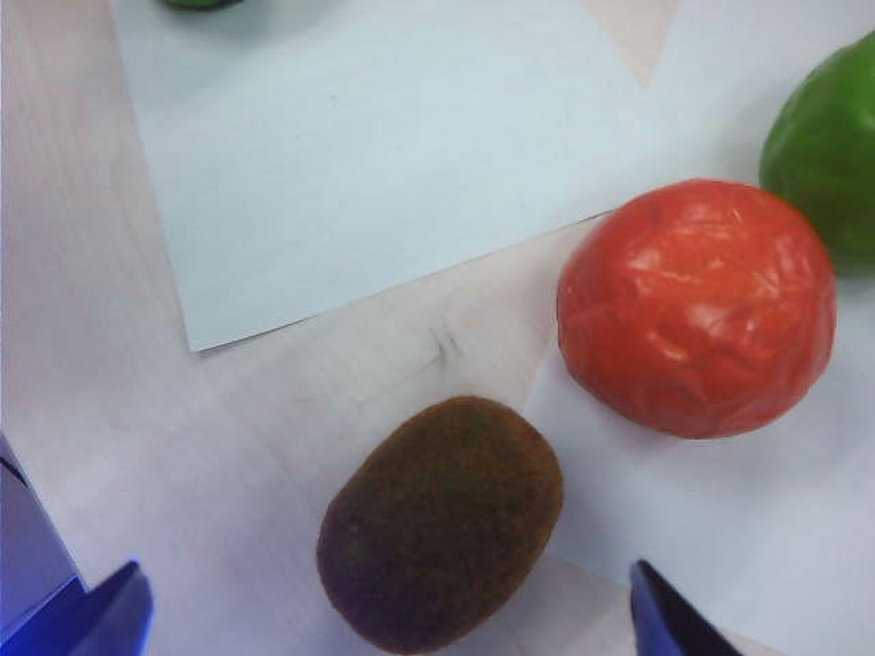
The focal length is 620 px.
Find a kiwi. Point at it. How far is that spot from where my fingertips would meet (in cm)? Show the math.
Where the fingertips would meet: at (387, 567), depth ≈ 9.6 cm
Kiwi: at (439, 526), depth ≈ 14.8 cm
Forward = object depth − fingertip depth = 14.8 − 9.6 = 5.2 cm
Right of the fingertips ≈ 0.8 cm
Down from the fingertips ≈ 1.1 cm
Straight-line distance = √(forward² + right² + down²) = √(5.2² + 0.8² + 1.1²) = 5.4 cm
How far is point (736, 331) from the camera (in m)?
0.149
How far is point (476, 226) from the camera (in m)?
0.242
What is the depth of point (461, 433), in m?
0.161
